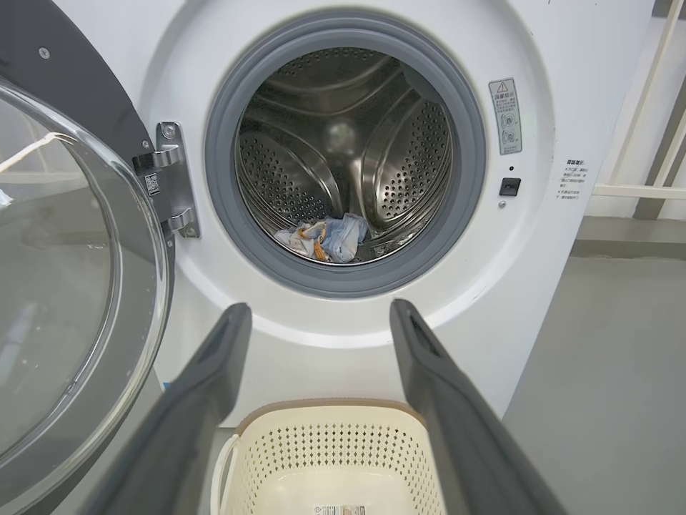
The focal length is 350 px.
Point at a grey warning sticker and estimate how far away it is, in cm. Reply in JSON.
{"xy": [504, 99], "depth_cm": 36.4}
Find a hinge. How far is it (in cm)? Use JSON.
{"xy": [161, 167], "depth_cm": 36.7}
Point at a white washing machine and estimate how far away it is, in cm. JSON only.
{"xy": [113, 165], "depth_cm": 23.1}
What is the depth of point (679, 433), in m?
0.61
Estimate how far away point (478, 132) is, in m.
0.38
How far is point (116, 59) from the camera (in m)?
0.33
